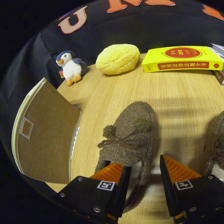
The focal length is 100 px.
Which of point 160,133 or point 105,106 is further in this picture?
point 105,106

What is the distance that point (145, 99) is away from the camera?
24.6 centimetres

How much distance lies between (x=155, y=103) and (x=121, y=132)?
13.4 centimetres

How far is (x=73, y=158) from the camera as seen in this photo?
25.0cm

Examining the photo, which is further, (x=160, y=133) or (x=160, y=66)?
(x=160, y=66)

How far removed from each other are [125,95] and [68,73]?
373 mm

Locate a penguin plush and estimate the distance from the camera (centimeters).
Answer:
(70, 66), 44.6 centimeters

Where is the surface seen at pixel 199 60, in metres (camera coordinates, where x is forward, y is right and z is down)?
(0.175, 0.226, -0.180)

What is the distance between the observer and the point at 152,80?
27.4 cm

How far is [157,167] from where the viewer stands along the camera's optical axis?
0.145m

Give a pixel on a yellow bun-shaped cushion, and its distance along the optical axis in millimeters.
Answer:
(117, 58), 299 millimeters

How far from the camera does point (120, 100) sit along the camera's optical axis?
0.282 meters

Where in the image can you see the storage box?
(45, 136)

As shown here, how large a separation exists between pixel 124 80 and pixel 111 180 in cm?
32.3

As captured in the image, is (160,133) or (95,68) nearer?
(160,133)

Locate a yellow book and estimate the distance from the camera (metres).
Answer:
[182,59], 0.210 metres

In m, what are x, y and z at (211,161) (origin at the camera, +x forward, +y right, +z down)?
(0.072, 0.128, 0.081)

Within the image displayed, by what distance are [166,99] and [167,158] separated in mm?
165

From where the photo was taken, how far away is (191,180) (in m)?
0.046

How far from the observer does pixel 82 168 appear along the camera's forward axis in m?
0.221

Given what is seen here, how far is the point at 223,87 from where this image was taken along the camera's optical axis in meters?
0.149

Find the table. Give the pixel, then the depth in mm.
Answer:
(180, 93), 209 mm
